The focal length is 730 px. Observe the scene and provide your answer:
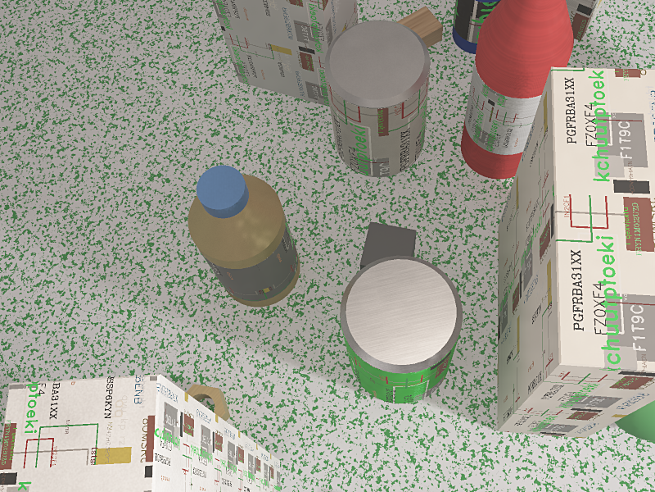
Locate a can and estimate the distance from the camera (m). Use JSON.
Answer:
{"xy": [400, 327], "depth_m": 0.431}

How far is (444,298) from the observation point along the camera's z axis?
1.430ft

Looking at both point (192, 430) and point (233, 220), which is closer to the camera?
point (192, 430)

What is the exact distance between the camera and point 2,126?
25.35 inches

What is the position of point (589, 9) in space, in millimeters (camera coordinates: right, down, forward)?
(213, -192, 590)

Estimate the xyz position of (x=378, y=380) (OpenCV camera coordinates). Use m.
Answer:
(0.032, 0.085, 0.460)

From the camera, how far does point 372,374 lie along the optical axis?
45.0cm

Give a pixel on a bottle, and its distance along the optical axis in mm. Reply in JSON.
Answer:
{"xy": [244, 236], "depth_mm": 460}

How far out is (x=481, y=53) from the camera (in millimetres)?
468

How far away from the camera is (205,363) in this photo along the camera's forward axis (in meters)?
0.547

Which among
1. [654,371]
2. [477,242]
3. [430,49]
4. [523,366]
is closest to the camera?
[654,371]

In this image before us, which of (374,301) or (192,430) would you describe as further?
(374,301)

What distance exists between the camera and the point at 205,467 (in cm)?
30.3

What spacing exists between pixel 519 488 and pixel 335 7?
0.363 meters

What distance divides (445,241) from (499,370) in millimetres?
109

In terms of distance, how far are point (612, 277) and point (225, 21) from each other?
364 mm

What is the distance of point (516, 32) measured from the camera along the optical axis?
43.7 centimetres

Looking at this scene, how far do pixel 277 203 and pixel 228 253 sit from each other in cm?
4.6

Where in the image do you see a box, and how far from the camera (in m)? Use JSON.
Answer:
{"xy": [580, 258], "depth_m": 0.336}

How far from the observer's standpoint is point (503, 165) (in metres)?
0.562
